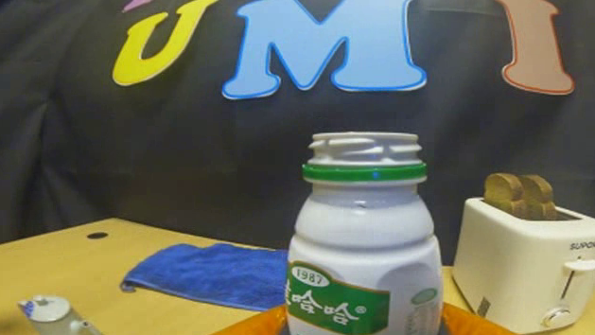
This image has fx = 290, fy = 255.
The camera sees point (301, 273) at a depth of 0.088 meters.
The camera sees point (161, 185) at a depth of 0.600 meters.
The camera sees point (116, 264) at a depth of 0.415 meters.
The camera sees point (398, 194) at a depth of 0.084 meters.
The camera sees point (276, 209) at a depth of 0.494 meters.
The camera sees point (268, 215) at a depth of 0.502 meters.
